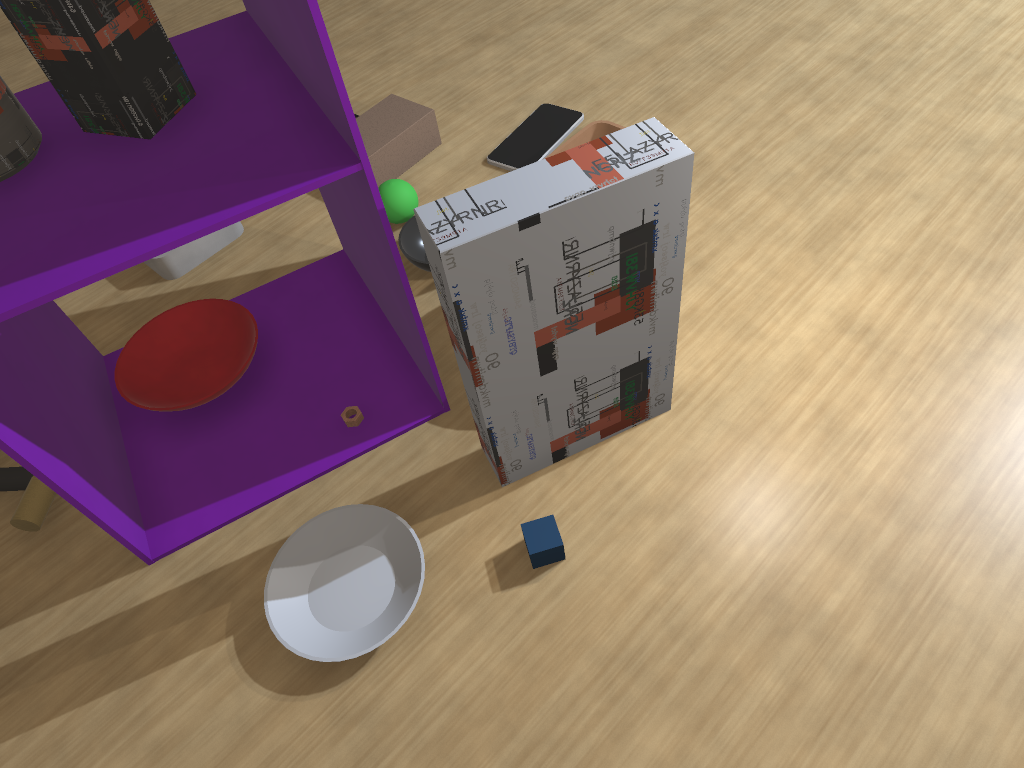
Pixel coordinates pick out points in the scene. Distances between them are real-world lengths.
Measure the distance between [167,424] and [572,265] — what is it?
1.684ft

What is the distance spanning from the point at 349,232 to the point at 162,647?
0.44 meters

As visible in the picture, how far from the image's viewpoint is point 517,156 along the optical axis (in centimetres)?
99.4

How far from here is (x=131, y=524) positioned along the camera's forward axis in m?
0.67

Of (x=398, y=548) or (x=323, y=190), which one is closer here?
(x=398, y=548)

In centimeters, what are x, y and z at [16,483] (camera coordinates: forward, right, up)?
(73.6, -50.9, -10.2)

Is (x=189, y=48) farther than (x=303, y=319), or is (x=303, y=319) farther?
(x=303, y=319)

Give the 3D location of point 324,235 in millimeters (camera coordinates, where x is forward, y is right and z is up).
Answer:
(953, -250, 198)

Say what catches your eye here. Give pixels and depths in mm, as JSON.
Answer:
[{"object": "nut", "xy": [351, 412], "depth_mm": 752}, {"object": "box", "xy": [565, 293], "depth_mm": 527}]

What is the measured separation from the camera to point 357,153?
506 millimetres

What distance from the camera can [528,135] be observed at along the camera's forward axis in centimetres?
102.1

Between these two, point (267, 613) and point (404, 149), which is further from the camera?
point (404, 149)

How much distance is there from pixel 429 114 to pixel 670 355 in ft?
1.85

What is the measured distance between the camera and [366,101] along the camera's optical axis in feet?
3.76

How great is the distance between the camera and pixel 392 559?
649mm

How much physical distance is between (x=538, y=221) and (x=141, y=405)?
510 mm

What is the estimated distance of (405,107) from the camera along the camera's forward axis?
1.02 metres

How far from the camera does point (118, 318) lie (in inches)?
35.51
